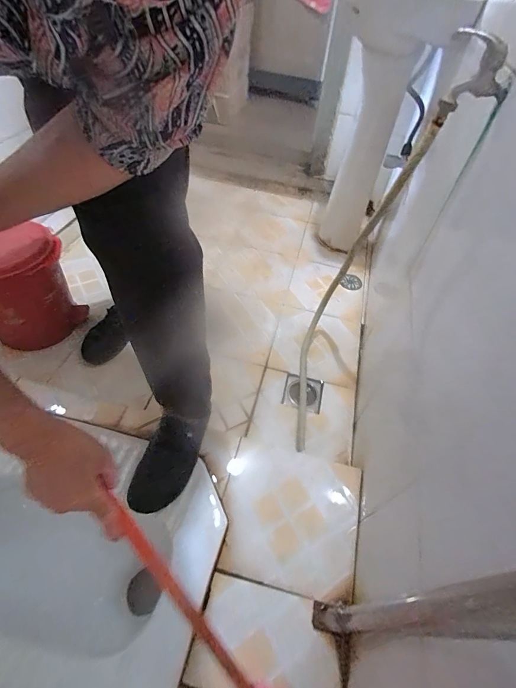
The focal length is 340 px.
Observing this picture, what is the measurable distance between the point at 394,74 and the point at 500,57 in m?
0.483

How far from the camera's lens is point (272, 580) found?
0.562 metres

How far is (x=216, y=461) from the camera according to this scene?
693 millimetres

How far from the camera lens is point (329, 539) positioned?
611 mm

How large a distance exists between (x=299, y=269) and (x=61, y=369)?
79.7cm

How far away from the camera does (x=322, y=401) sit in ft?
2.947

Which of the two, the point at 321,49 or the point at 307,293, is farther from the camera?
the point at 321,49

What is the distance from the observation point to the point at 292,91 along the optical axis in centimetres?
162.0

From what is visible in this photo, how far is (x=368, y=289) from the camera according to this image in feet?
3.723

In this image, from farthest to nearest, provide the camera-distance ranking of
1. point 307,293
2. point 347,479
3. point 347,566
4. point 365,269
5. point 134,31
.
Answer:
point 365,269 > point 307,293 > point 347,479 > point 347,566 > point 134,31

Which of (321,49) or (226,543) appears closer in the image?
(226,543)

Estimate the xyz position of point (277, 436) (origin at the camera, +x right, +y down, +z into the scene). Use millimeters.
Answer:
(47, 220, 803)

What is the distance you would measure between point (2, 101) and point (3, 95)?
0.013 metres

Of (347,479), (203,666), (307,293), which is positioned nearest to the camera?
(203,666)

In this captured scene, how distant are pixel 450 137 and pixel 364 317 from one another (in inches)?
20.80

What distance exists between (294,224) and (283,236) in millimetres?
94

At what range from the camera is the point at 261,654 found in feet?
1.663

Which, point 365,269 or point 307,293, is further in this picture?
point 365,269

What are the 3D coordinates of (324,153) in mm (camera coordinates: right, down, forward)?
(269, -771, 1359)

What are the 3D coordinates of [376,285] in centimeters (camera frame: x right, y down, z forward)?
(39.1, -19.2, 110.9)

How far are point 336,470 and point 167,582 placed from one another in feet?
1.367

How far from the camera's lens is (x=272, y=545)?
598 millimetres

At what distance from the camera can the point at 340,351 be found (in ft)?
3.290
